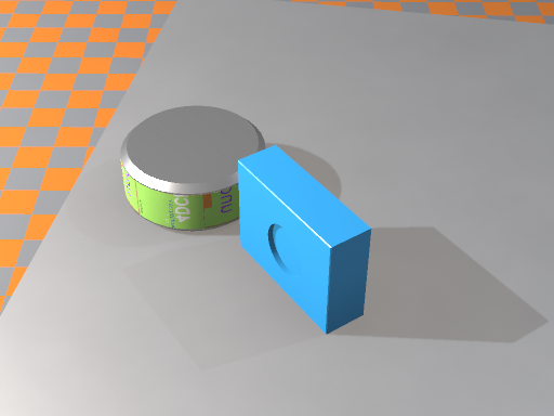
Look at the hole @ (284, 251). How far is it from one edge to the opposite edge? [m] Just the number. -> 0.030
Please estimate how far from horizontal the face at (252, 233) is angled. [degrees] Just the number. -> 90
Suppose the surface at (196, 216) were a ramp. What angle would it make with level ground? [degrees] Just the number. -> 90
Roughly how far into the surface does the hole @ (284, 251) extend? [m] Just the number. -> 0.003
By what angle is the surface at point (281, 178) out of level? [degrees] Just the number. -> 0
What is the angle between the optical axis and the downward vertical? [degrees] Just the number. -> 50
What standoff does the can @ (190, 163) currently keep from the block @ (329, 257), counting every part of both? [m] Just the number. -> 0.015
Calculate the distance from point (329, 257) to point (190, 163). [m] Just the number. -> 0.123
